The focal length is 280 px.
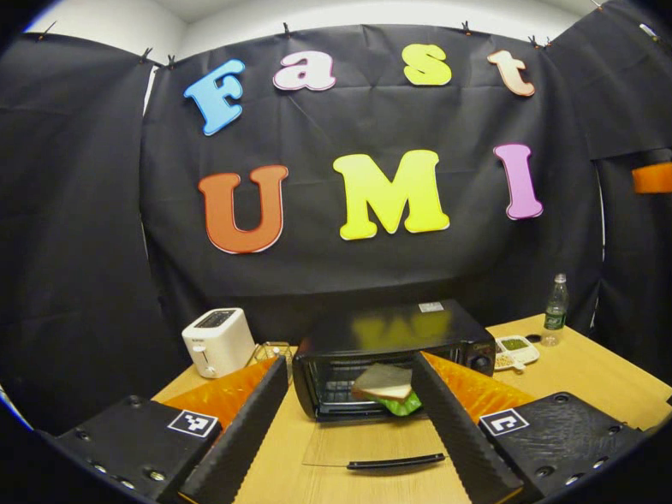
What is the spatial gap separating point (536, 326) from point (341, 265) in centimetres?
59.3

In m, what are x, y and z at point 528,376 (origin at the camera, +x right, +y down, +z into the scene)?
(0.383, 0.296, 0.396)

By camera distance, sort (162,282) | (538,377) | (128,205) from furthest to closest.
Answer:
(162,282), (128,205), (538,377)

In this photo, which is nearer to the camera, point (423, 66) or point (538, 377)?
point (538, 377)

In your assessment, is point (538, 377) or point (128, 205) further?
point (128, 205)

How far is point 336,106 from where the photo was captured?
73.5cm

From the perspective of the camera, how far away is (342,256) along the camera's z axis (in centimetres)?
75.5

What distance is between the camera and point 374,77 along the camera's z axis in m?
0.717

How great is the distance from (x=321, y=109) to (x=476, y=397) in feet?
2.858

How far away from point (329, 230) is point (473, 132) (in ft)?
1.891

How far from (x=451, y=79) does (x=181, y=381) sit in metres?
1.311

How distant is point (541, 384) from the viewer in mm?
356

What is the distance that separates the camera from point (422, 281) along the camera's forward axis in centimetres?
73.1

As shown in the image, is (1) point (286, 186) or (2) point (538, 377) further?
(1) point (286, 186)

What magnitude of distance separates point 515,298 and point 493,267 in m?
0.159

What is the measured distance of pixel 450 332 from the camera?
0.382 meters

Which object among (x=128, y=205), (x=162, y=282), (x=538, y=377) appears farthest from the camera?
(x=162, y=282)

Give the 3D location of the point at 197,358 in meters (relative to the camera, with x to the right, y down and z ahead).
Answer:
(-0.333, 0.291, 0.546)

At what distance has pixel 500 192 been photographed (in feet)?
2.266

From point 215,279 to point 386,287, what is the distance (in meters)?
0.517

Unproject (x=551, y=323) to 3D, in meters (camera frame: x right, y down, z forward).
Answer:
(0.496, 0.197, 0.469)

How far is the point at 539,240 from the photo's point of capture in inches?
27.69

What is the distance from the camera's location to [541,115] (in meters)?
0.635
